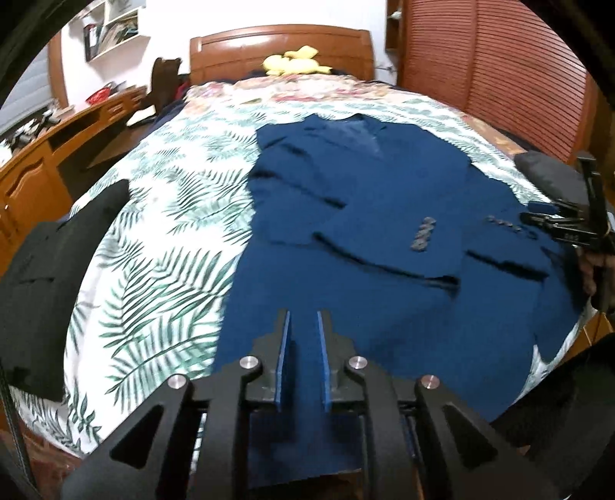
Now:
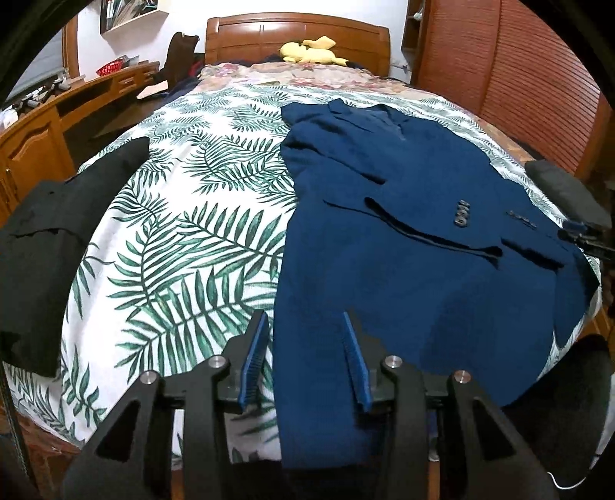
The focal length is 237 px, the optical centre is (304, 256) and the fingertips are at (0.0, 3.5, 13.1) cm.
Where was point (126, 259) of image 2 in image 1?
[110, 303]
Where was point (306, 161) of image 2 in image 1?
[266, 193]
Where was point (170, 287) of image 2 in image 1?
[142, 329]
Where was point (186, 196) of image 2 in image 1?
[161, 238]
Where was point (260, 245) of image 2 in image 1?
[213, 286]
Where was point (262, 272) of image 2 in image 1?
[212, 312]
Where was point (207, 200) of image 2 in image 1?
[175, 245]
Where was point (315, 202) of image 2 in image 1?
[263, 241]
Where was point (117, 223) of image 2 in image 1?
[102, 268]
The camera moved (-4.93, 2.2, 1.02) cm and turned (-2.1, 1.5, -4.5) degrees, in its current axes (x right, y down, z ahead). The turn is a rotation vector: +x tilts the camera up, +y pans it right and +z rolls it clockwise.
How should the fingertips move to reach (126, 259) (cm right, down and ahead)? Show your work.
Same point in image 1: (110, 303)
Lens distortion: too large to triangulate
Estimated depth ~ 15.6 cm
Right of the camera ~ -14.8 cm
Down from the camera ~ 0.3 cm
From the fingertips = (right, down, depth) - fingertips = (-14.8, 0.3, 15.6) - (0.0, 3.5, 13.1) = (-14.8, -3.2, 2.5) cm
Between the fingers? no
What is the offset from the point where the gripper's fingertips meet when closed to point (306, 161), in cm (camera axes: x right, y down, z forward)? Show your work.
Same point in image 1: (266, 193)
Lens distortion: small
With the camera's turn undone = (266, 193) rotated by (2.1, -1.5, 4.5) degrees = (265, 180)
Shift in x = 265 - 306 = -41 px
Pixels from centre = 265 - 304 = -39 px
Depth = (focal length * move right - pixels from centre * move ahead) / shift = (237 * (-4.93) - (-39) * 1.02) / (-41) = (-1168.41 - (-39.78)) / (-41) = -1128.63 / (-41) = 27.5 cm
Right of the camera ~ 0.1 cm
Down from the camera ~ -11.7 cm
From the fingertips = (right, down, depth) - fingertips = (0.1, -11.7, 27.5) - (0.0, 3.5, 13.1) = (0.1, -15.2, 14.4) cm
Between the fingers? no
